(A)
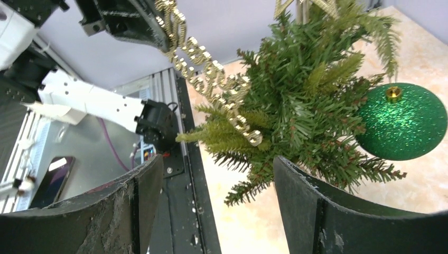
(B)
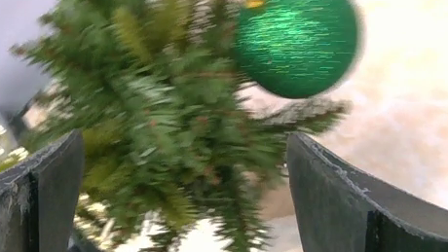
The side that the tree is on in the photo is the left.
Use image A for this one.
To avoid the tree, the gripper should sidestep left.
